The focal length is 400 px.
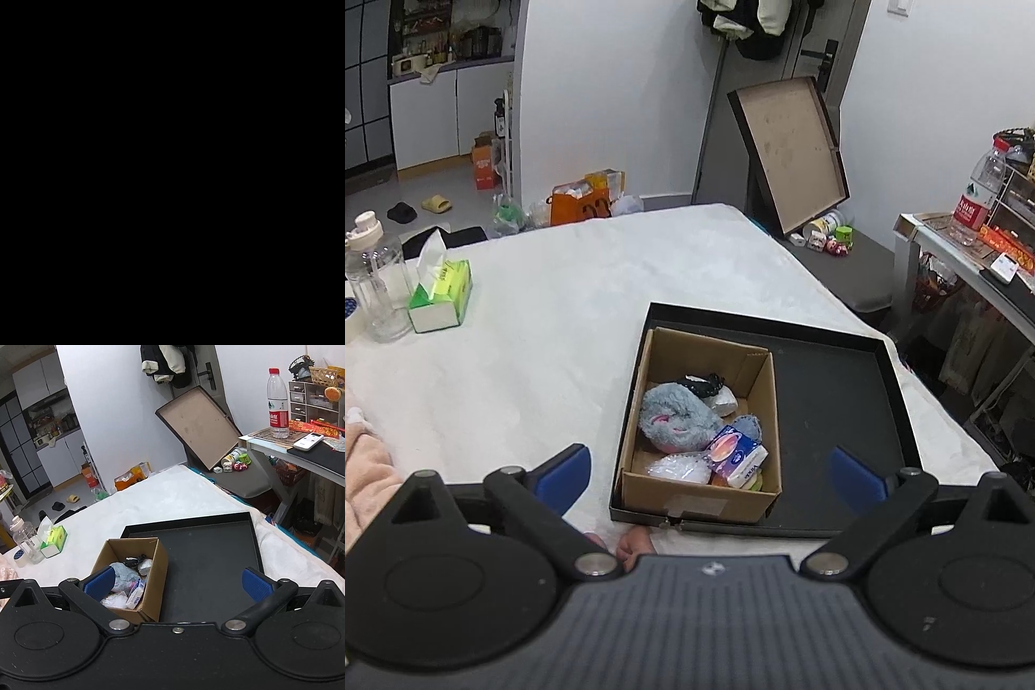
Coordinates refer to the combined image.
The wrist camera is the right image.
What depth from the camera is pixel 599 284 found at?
705mm

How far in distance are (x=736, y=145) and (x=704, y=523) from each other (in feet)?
5.462

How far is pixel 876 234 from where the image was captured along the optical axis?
3.730ft

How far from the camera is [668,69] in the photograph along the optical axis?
1.453 meters

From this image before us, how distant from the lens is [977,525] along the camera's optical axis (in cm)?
5.7

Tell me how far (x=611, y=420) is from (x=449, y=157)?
266.9 centimetres

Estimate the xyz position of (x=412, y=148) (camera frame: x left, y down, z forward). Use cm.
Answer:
(189.1, -133.3, 192.1)

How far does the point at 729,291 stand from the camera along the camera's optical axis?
2.431 ft

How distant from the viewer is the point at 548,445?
45.3cm

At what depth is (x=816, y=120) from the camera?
3.293 feet

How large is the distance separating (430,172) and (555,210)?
5.019 feet

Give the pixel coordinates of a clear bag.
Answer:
(674, 469)

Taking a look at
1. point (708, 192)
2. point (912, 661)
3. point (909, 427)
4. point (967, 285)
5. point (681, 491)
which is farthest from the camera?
point (708, 192)

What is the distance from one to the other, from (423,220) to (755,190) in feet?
5.624

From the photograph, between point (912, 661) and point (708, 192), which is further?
point (708, 192)

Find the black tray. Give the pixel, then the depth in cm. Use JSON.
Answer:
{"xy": [844, 413], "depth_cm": 55.2}

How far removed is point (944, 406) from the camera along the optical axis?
0.922 metres

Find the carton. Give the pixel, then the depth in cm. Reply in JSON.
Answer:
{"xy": [700, 496], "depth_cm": 35.1}

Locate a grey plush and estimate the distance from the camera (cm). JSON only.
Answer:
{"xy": [677, 416], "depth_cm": 43.8}

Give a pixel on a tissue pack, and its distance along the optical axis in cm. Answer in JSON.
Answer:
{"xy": [739, 456], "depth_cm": 38.4}

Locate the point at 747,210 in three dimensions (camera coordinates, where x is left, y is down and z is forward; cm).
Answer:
(-15.3, -36.8, 102.5)

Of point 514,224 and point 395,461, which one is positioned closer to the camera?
point 395,461
